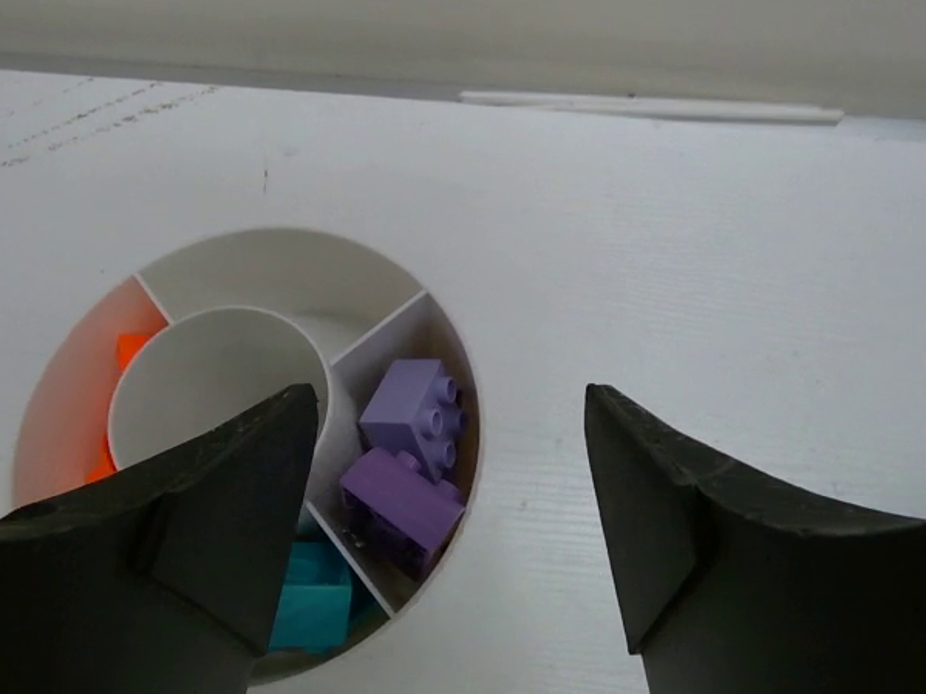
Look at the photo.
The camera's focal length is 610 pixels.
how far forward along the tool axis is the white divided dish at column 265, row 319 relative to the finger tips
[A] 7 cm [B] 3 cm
[B]

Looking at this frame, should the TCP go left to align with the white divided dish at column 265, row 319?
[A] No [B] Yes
[B]

